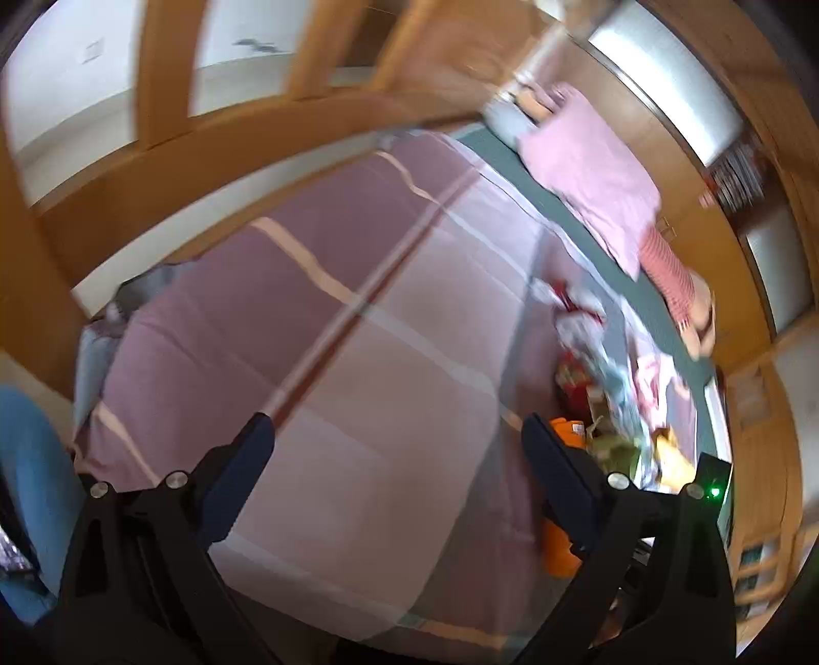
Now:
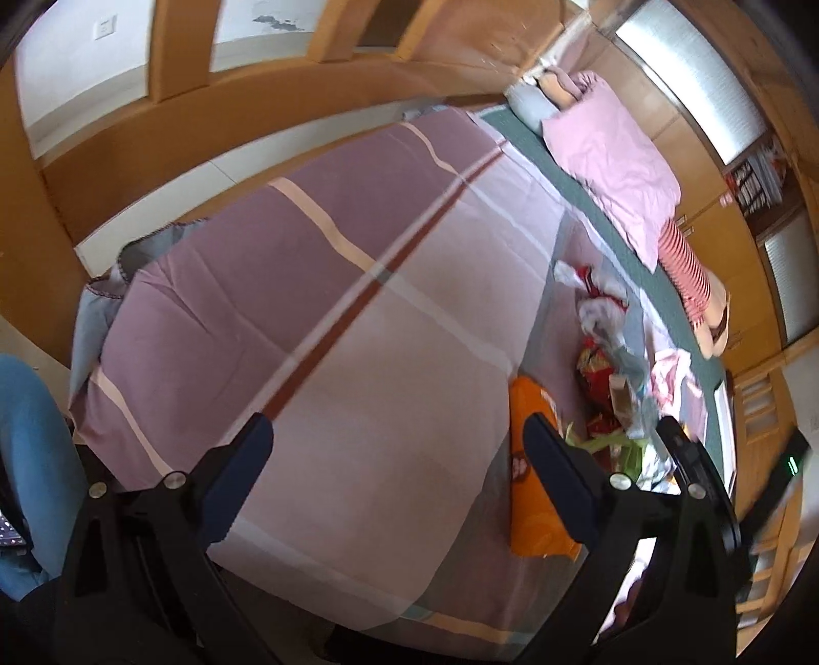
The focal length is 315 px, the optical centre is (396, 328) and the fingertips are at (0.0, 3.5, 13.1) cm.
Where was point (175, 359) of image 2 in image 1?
[173, 394]
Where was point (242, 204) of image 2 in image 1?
[227, 245]
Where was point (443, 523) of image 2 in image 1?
[430, 535]
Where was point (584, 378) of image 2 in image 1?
[563, 392]
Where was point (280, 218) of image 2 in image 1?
[264, 256]
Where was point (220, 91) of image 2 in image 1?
[203, 136]
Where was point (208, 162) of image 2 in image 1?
[195, 202]
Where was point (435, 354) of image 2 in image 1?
[415, 379]
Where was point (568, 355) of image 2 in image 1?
[548, 371]
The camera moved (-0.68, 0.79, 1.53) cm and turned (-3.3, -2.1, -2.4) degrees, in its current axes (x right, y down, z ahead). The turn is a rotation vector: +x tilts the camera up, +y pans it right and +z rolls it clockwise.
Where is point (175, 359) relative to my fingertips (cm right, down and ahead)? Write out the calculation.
In image 1: (173, 394)
Lens distortion: too large to triangulate
Estimated depth ≈ 14.8 cm
Right of the camera ≈ -12.7 cm
Down from the camera ≈ 1.8 cm
Offset = (right, down, depth) - fingertips = (-12.7, 1.8, 14.8) - (0.0, 3.5, 13.1) = (-12.7, -1.7, 1.7) cm
Between the fingers? no
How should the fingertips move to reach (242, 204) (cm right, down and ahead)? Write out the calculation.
In image 1: (227, 245)
Lens distortion: too large to triangulate
Estimated depth ≈ 19.1 cm
Right of the camera ≈ -10.9 cm
Down from the camera ≈ -8.8 cm
Offset = (right, down, depth) - fingertips = (-10.9, -8.8, 19.1) - (0.0, 3.5, 13.1) = (-10.9, -12.3, 6.0) cm
Between the fingers? no
